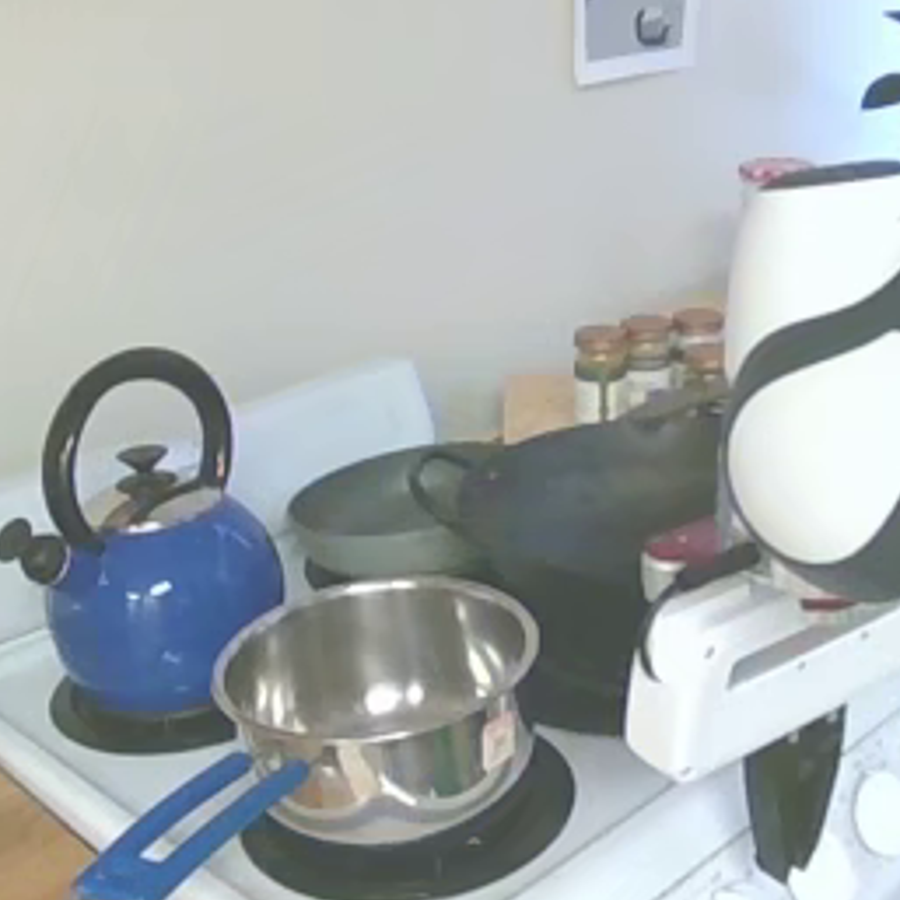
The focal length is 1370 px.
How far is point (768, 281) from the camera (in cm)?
55.8
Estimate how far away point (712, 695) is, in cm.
58.9
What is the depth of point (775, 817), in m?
0.671
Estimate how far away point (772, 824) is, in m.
0.676
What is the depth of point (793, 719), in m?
0.630
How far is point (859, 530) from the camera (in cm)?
44.7
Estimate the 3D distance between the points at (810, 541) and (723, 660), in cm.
13.7
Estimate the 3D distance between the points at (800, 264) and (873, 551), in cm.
14.7
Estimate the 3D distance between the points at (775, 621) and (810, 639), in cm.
3.4
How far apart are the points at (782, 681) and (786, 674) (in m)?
0.004
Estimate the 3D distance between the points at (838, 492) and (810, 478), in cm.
1.0
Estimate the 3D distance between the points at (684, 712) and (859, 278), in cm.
19.3
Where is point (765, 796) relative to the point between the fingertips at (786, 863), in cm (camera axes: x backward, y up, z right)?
2.3, 3.9, -1.6
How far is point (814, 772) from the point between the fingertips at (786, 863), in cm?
6.0
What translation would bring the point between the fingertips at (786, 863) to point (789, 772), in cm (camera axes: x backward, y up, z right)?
4.2, 5.5, -0.9
